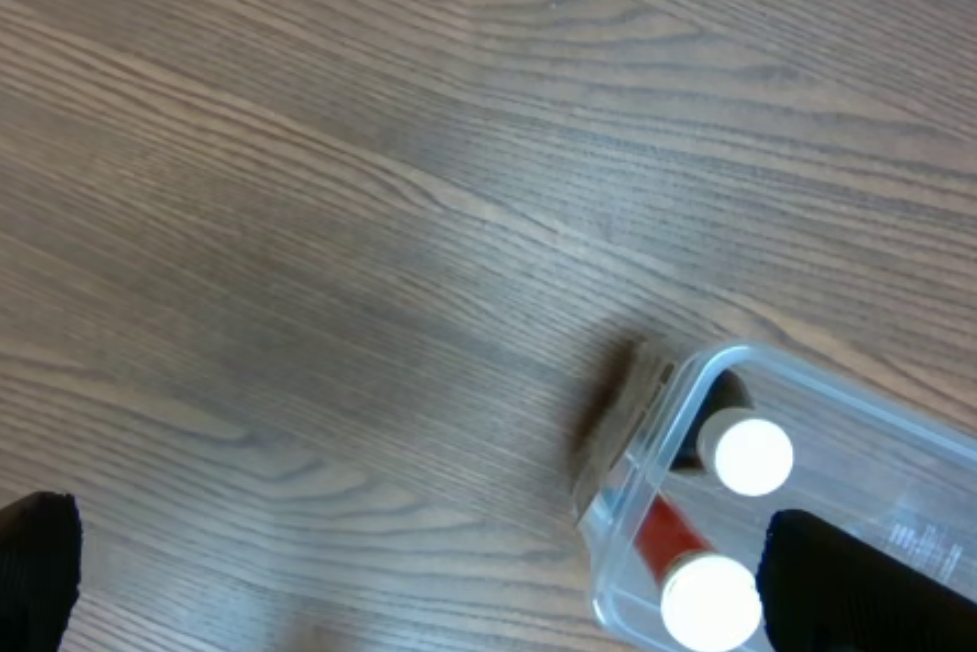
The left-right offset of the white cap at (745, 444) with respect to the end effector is 122 millimetres to the right.
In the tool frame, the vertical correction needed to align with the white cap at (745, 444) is 98 millimetres down.
